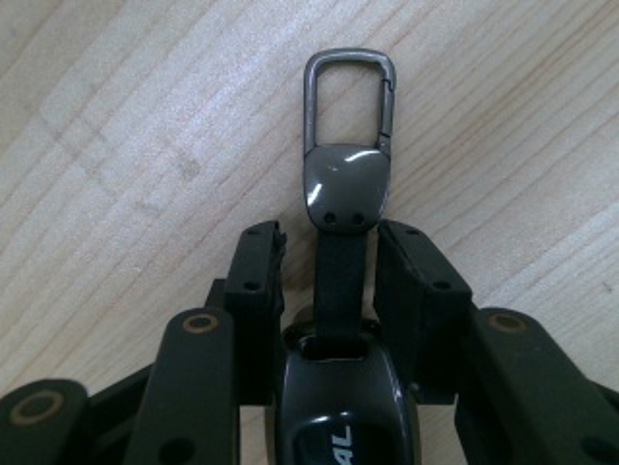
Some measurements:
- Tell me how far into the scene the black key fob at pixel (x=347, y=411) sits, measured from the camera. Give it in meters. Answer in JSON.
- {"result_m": 0.08}
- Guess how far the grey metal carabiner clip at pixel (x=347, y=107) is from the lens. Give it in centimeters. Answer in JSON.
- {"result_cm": 10}
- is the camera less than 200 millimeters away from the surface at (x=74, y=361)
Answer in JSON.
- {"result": true}
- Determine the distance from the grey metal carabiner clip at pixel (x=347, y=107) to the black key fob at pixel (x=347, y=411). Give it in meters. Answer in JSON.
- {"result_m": 0.07}
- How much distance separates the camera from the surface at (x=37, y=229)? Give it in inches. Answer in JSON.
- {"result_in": 4}
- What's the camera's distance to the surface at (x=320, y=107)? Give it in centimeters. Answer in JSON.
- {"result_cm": 10}
